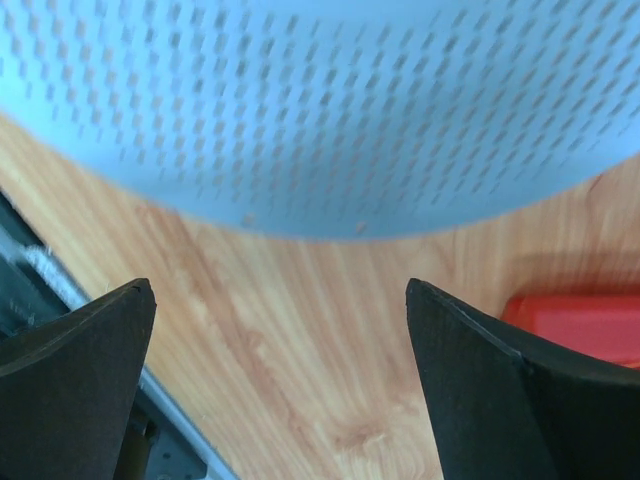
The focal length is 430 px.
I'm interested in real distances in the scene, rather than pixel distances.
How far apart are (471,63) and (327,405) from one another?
0.23 m

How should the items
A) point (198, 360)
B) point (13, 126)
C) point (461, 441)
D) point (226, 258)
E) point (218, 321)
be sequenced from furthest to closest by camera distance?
point (198, 360), point (218, 321), point (226, 258), point (13, 126), point (461, 441)

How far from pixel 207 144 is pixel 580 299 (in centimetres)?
17.9

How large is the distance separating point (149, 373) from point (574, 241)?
24.9cm

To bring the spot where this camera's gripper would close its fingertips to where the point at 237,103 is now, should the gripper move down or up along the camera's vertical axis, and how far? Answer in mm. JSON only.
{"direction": "up", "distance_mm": 68}

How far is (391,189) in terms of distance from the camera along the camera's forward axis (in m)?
0.18

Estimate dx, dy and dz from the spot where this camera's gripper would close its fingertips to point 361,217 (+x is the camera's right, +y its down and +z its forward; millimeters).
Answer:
(38, -27, 46)

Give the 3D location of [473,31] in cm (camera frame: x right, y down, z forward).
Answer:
(5.1, -7.0, 14.7)

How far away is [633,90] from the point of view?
0.541 feet

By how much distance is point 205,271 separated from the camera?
21.2 cm

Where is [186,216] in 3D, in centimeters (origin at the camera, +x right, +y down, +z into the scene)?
(-6.1, -1.1, 19.0)

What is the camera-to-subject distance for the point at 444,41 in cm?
14.9

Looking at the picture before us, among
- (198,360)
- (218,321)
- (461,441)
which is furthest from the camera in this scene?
(198,360)

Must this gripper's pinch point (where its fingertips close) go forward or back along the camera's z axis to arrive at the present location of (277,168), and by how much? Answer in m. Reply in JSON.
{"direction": "forward", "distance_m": 0.026}

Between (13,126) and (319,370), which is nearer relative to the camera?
(13,126)

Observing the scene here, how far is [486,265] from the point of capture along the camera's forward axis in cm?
22.3

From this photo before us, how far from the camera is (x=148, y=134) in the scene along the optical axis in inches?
6.30

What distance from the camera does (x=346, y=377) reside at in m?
0.28

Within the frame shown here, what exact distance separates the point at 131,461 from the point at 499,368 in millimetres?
251

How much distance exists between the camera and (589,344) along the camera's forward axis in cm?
20.0

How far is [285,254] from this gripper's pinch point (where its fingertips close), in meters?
0.06

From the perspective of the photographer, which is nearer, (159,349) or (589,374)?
(589,374)

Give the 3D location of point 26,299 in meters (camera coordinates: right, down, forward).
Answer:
(-0.156, 0.032, 0.213)

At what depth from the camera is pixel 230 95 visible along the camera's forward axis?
0.15 m

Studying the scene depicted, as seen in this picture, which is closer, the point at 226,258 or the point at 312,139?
the point at 312,139

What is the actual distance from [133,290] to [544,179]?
0.552 feet

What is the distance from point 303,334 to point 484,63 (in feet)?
0.54
